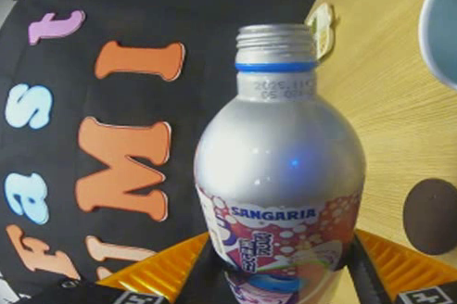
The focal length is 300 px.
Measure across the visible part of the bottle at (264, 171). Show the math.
True span ≈ 5.9 cm
Endpoints: (195, 171), (364, 171)
Span in the image = 364 − 195 = 169 px
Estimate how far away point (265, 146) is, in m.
0.09
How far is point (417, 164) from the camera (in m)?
0.24
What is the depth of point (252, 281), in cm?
11.0
